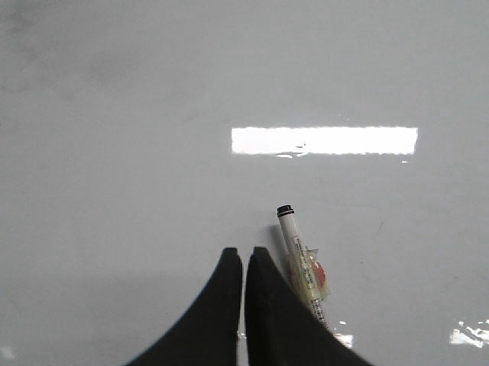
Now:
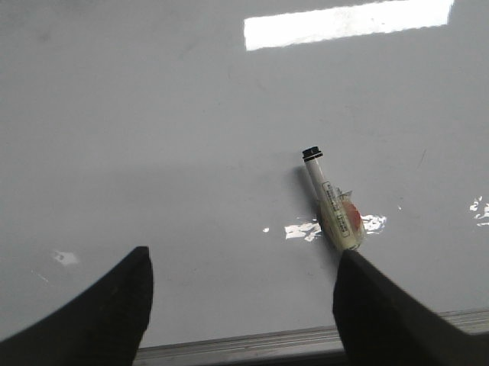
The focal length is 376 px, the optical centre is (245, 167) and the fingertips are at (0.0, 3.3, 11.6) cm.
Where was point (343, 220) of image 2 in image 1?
[309, 273]
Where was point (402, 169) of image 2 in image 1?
[362, 236]
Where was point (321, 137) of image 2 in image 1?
[293, 201]
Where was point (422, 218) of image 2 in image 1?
[379, 281]
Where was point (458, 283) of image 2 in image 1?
[411, 346]
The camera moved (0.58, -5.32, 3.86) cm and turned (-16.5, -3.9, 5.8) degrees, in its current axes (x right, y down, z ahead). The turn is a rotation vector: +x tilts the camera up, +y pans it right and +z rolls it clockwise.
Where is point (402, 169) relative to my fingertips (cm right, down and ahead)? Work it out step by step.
Same point in image 1: (362, 236)
Lens distortion: small
Without the rotation = (362, 236) rotated by (16.5, 3.9, -5.8) degrees = (391, 114)
Disparity in y = 114 - 169 = -55 px
Pixels from centre = 114 - 167 = -53 px
Depth = (focal length × move down - pixels from centre × move ahead) / disparity = (376 × (-5.32) - (-53) × 3.86) / (-55) = (-2000.32 - (-204.58)) / (-55) = -1795.74 / (-55) = 32.6 cm
Right of the camera = (x - centre x) × depth / focal length = (402 - 245) × 32.6 / 376 = 13.6 cm
Down from the camera = (y - centre y) × depth / focal length = (169 - 167) × 32.6 / 376 = 0.2 cm
Offset = (right, down, depth) - fingertips = (13.6, 0.2, 32.6) - (0.0, 3.3, 11.6) = (13.6, -3.1, 21.0) cm
Would the fingertips close on that exact spot? no
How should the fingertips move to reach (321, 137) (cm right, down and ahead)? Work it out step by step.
Same point in image 1: (293, 201)
Lens distortion: small
Without the rotation = (293, 201) rotated by (16.5, 3.9, -5.8) degrees = (318, 85)
Disparity in y = 85 - 137 = -52 px
Pixels from centre = 85 - 167 = -82 px
Depth = (focal length × move down - pixels from centre × move ahead) / disparity = (376 × (-5.32) - (-82) × 3.86) / (-52) = (-2000.32 - (-316.52)) / (-52) = -1683.8 / (-52) = 32.4 cm
Right of the camera = (x - centre x) × depth / focal length = (321 - 245) × 32.4 / 376 = 6.5 cm
Down from the camera = (y - centre y) × depth / focal length = (137 - 167) × 32.4 / 376 = -2.6 cm
Offset = (right, down, depth) - fingertips = (6.5, -2.6, 32.4) - (0.0, 3.3, 11.6) = (6.5, -5.9, 20.8) cm
Would the fingertips close on that exact spot? no
